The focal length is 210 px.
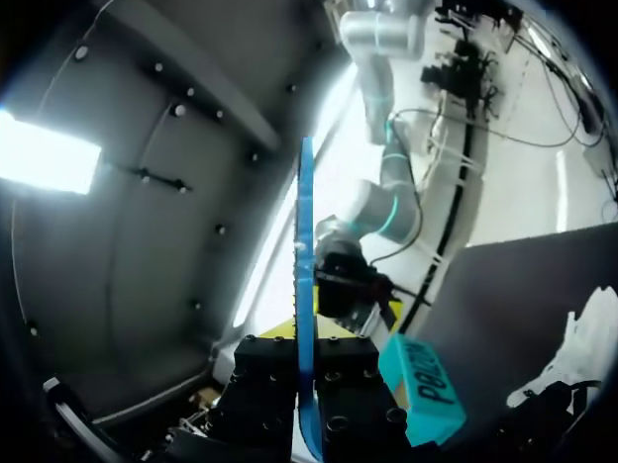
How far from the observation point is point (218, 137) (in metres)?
2.30

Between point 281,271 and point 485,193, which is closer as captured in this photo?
point 485,193

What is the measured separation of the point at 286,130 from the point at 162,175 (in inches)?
83.02

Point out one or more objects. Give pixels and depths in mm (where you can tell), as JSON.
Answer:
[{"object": "insole", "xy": [305, 281]}, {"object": "shoebox", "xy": [424, 389], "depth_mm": 293}]

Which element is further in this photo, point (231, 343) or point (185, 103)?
point (231, 343)

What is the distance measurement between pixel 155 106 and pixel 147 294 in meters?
2.21

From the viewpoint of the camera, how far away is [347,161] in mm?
3244

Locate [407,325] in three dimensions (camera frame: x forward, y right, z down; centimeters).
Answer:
(273.3, 152.3, 144.8)

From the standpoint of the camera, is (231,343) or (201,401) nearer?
(201,401)

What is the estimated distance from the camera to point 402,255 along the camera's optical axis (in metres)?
2.84

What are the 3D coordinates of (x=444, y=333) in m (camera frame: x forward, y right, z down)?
(0.516, 0.441, 0.330)

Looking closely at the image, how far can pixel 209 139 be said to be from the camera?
2.19m

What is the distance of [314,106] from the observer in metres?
3.07

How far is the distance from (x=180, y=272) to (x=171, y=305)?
55.8 cm

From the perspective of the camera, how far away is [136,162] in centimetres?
142.1

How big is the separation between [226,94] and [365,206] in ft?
7.14

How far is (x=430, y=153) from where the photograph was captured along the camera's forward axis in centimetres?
249.6

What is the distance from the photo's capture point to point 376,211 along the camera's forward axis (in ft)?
1.27
